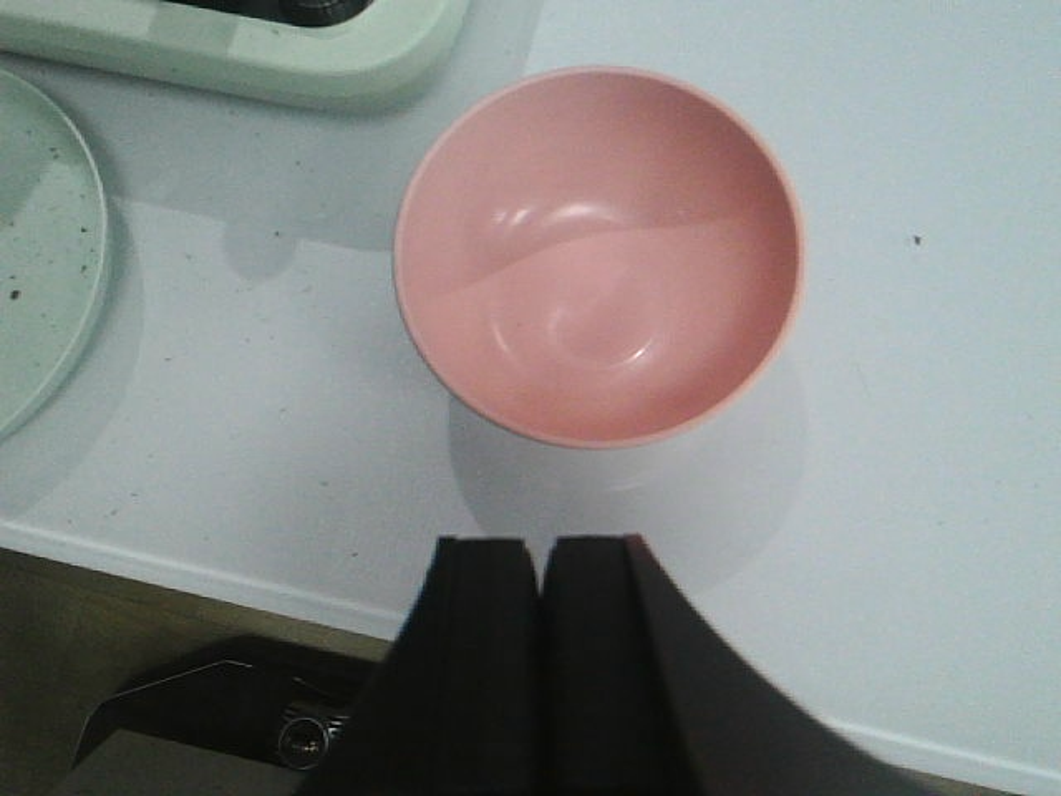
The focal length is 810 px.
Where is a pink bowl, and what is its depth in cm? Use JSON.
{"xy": [599, 252], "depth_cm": 31.8}
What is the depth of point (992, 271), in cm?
31.9
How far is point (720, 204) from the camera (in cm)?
30.2
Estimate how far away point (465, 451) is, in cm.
31.4
